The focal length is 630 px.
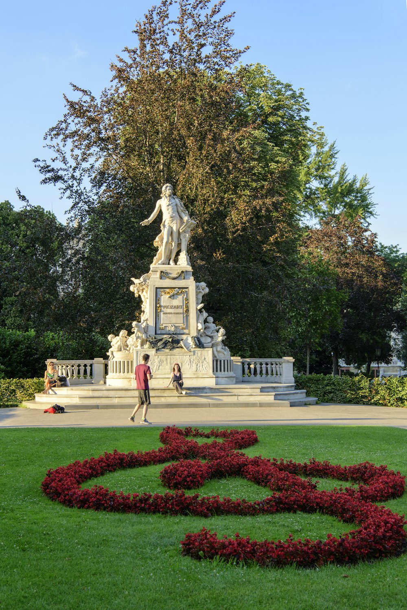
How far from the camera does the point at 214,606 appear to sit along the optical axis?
4363 mm

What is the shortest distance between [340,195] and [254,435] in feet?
138

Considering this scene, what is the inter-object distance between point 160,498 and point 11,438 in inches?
201

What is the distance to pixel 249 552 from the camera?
5.14 meters

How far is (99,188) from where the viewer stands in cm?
3216

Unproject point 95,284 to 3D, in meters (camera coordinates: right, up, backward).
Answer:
(-5.07, 0.97, -29.55)

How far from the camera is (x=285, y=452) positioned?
989 centimetres

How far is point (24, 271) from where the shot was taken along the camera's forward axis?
29188 mm

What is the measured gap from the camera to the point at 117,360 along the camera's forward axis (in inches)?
860

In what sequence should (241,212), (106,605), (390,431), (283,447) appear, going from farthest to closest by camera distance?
(241,212) > (390,431) > (283,447) > (106,605)

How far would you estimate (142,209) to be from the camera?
101 ft

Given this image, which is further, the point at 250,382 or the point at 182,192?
the point at 182,192

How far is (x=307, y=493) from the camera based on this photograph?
22.7 ft

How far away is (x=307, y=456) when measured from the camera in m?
9.39

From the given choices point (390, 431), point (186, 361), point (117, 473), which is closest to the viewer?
point (117, 473)

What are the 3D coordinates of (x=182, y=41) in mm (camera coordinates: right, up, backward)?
(-1053, 12983, -31000)

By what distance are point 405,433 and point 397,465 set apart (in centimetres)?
367

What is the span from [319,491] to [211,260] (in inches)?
884

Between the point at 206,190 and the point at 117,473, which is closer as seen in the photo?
the point at 117,473

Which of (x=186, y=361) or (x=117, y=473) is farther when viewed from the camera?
(x=186, y=361)

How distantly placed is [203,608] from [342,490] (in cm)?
326

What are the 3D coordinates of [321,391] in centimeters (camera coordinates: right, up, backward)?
(445, -324, -2366)

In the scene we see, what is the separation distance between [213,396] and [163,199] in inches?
325
